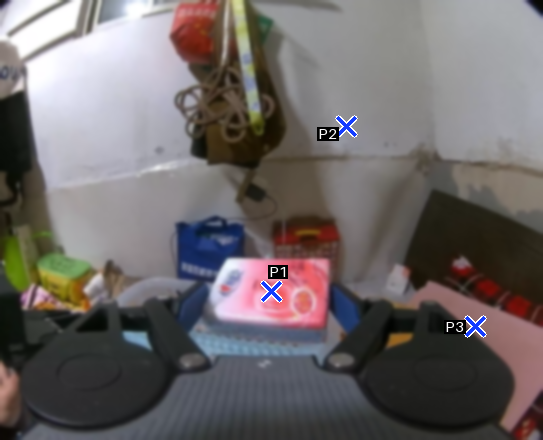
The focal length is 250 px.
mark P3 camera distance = 47.7cm
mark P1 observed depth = 12.2cm
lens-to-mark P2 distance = 89.1cm
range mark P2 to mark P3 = 82.0cm
